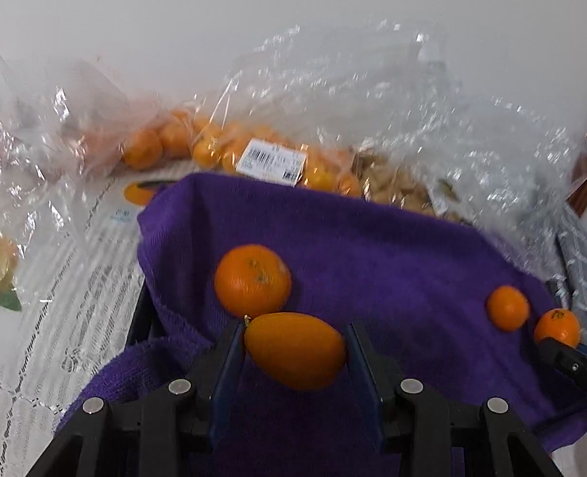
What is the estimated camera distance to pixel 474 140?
27.1cm

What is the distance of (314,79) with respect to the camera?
0.282 meters

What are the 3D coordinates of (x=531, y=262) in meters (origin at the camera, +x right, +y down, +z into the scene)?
(0.245, 0.021, 0.235)

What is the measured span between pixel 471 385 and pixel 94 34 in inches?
20.27

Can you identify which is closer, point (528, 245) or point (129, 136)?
point (129, 136)

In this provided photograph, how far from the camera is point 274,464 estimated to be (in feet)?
0.335

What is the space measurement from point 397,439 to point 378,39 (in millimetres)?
301

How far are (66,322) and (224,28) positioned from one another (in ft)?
1.073

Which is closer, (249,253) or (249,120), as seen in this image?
(249,253)

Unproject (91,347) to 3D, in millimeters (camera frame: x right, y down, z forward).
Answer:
(-107, 56, 123)

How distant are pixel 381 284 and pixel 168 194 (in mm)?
161

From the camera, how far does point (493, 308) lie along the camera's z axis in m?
0.201

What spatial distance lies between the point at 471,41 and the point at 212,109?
0.358 meters

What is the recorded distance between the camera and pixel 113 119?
210 mm

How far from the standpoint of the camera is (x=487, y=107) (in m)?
0.244

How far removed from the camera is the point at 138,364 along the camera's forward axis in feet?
0.309

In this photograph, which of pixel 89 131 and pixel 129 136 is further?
pixel 129 136

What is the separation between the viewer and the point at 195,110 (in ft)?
0.882

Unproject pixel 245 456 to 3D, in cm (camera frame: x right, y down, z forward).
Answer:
(-2.1, 9.3, 10.2)

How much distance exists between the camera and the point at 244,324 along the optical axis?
0.119m

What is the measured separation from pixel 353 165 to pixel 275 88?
0.113m

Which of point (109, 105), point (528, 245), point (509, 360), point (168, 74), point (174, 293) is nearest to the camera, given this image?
point (174, 293)

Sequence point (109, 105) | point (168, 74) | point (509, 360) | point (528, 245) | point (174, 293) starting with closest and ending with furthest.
1. point (174, 293)
2. point (509, 360)
3. point (109, 105)
4. point (528, 245)
5. point (168, 74)
